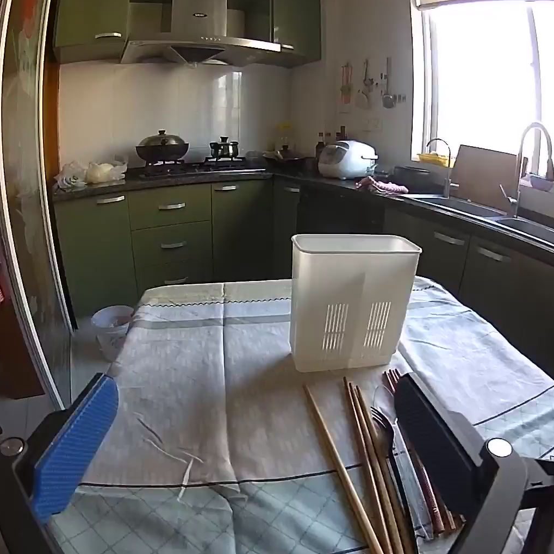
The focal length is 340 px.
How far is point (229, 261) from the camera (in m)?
2.027
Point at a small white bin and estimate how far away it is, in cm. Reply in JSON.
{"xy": [349, 282], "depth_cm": 34.5}
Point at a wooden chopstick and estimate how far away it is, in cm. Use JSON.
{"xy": [355, 503], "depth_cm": 22.5}
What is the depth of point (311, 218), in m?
1.683
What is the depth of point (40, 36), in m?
0.974
